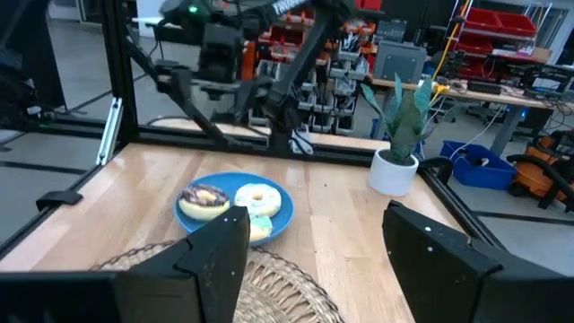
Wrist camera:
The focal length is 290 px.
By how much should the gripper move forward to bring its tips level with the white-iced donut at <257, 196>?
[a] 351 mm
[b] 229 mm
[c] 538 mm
a
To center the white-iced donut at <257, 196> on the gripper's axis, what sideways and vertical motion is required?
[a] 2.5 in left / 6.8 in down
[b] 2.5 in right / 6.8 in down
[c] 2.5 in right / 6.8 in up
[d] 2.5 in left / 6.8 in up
a
